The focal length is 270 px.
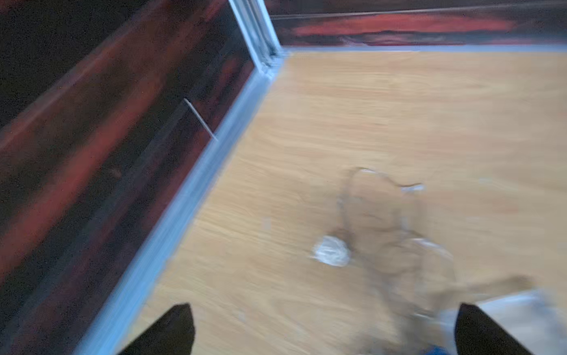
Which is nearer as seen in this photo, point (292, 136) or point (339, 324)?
point (339, 324)

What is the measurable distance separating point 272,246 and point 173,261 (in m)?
0.119

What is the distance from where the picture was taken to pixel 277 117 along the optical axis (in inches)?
15.60

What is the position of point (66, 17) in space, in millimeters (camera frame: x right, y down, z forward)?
(-226, -159, 312)

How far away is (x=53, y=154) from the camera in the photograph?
12.59 inches

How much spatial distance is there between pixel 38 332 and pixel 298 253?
286 millimetres

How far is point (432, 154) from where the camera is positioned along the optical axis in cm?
27.9

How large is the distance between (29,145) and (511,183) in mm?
470

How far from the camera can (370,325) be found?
223 mm

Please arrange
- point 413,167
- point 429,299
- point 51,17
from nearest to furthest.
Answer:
1. point 429,299
2. point 413,167
3. point 51,17

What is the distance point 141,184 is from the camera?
0.409 meters

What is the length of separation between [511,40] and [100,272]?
0.590m

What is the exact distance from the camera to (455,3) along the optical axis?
1.092ft

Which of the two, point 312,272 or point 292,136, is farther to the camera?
point 292,136

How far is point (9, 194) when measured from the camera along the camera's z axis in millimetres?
296

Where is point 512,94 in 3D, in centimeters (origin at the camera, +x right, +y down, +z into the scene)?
(26.5, -9.0, 28.2)

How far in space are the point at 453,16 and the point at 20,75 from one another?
503 mm

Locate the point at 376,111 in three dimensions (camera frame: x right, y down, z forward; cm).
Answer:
(12.2, -8.0, 33.7)

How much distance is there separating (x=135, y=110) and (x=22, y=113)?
0.112m

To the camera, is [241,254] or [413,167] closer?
[413,167]

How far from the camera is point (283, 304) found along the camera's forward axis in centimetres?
25.8

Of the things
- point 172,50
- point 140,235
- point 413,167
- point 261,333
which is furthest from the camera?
point 172,50

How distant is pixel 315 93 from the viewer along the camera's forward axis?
39.7 cm
